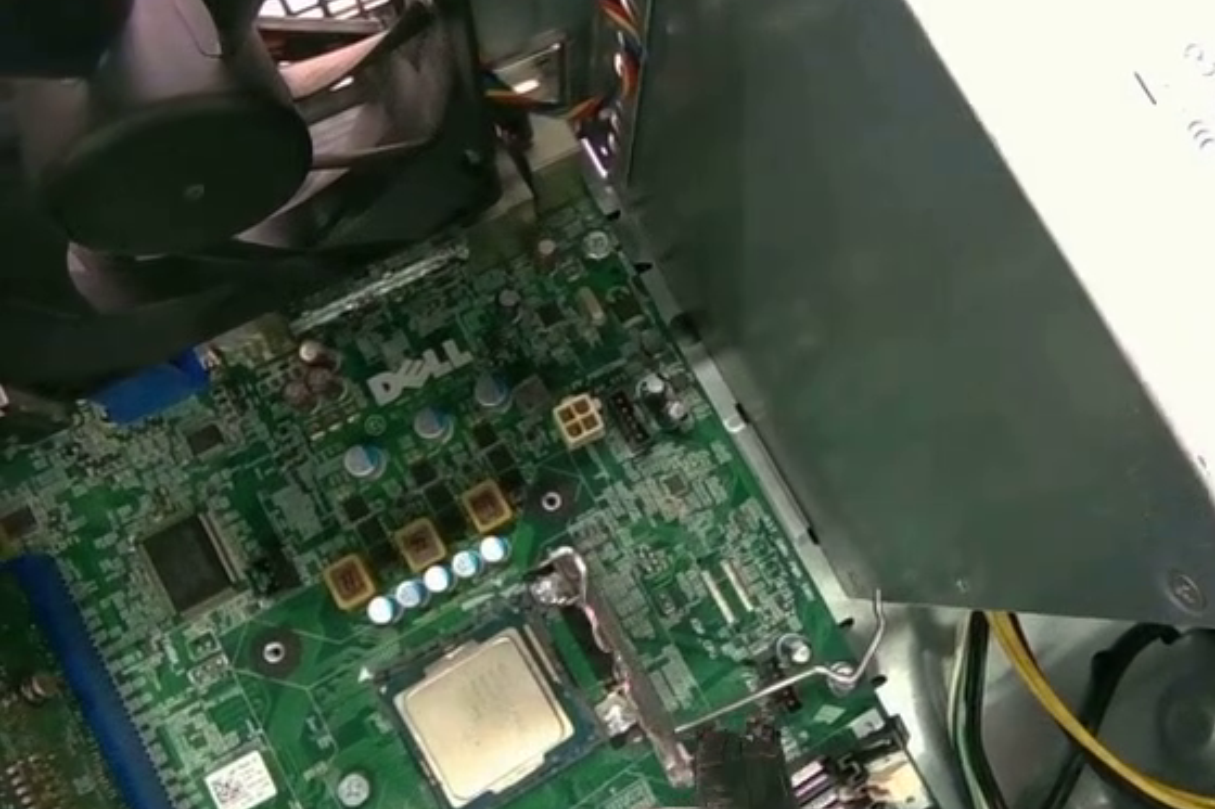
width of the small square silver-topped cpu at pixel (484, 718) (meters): 0.03
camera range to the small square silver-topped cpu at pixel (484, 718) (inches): 8
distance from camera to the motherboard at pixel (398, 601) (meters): 0.21
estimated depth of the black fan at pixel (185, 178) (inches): 5
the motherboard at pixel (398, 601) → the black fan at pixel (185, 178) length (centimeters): 12
